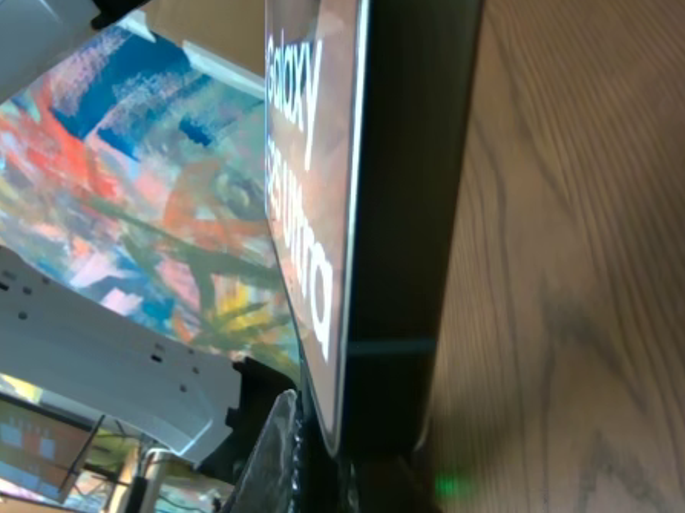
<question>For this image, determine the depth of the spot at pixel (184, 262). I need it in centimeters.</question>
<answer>112.9cm</answer>
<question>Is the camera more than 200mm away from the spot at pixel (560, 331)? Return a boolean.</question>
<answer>True</answer>
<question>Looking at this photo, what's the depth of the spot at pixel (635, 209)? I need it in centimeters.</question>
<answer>32.0cm</answer>
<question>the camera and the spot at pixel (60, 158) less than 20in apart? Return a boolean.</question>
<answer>False</answer>
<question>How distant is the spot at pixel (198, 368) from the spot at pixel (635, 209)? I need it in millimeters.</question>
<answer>300mm</answer>
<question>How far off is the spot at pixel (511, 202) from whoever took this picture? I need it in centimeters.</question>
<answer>43.5cm</answer>
